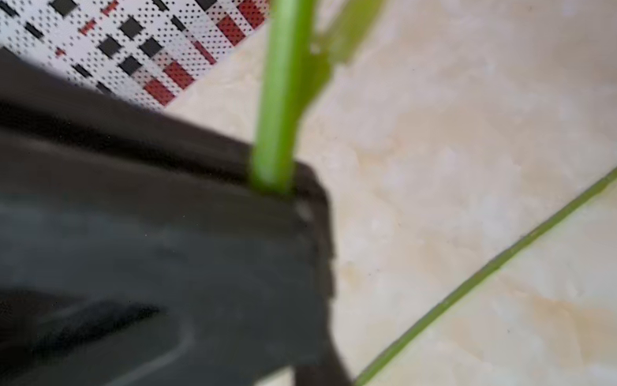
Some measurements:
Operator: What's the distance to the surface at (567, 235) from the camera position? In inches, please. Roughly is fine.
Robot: 14 inches
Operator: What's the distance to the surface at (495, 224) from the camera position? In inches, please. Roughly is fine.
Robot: 14 inches
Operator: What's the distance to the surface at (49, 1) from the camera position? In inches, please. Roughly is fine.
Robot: 18 inches
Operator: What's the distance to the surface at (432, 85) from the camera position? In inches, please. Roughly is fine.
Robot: 17 inches
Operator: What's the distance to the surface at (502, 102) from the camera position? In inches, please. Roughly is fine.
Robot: 16 inches
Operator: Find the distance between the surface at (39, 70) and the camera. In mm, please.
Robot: 62 millimeters
